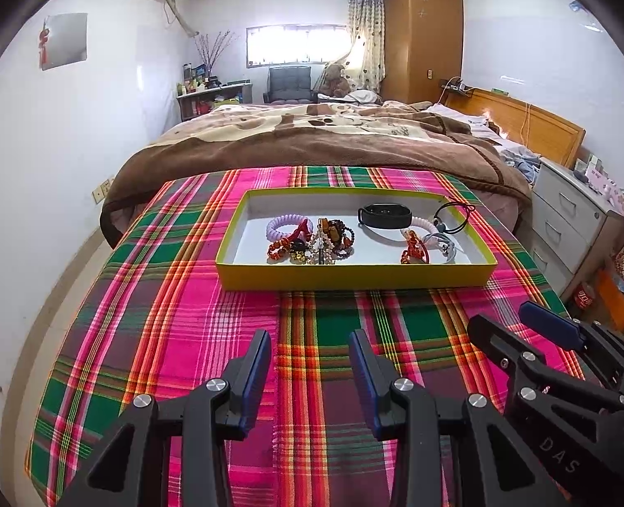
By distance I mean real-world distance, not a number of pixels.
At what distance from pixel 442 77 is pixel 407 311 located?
250.2 centimetres

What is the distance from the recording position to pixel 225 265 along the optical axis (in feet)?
0.68

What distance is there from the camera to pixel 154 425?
5.3cm

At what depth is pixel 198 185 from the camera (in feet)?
1.39

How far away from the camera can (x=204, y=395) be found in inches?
2.60

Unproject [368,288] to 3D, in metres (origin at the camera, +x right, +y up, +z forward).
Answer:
(0.052, -0.032, 0.229)

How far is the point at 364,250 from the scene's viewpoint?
27.3 centimetres

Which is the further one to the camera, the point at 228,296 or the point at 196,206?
the point at 196,206

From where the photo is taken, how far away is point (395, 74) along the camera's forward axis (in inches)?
78.00

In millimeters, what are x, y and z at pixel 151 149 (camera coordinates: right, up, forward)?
(-585, 390, 736)

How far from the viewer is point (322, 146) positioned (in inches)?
30.72

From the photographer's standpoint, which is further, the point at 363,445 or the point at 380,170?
the point at 380,170

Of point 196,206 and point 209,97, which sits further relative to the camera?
point 209,97

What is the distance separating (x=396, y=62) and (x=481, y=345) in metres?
2.75

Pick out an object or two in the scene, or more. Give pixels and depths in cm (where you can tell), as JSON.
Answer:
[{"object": "black cord necklace", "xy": [454, 217]}, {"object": "brown blanket", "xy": [315, 143], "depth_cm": 79.6}, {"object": "shallow yellow-rimmed tray", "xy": [355, 277], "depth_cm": 21.7}, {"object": "black wristband", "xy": [385, 215]}, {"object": "purple coil hair tie", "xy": [284, 226]}, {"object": "red bracelet", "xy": [414, 250]}]

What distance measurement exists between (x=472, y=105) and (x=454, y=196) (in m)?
1.89

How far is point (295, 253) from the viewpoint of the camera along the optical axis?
257 mm

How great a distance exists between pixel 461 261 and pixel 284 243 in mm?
206
